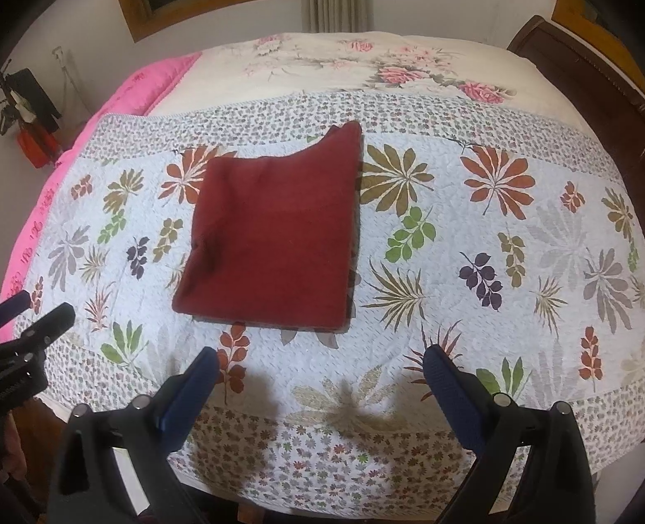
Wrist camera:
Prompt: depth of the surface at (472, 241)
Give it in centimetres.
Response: 34.8 cm

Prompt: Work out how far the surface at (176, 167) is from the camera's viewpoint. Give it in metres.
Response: 0.466 m

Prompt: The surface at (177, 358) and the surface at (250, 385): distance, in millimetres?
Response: 120 mm

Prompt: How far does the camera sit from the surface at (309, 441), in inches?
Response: 10.4 in

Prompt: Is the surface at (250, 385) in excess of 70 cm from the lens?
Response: no

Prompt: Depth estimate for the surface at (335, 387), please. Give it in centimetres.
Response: 28.9 cm

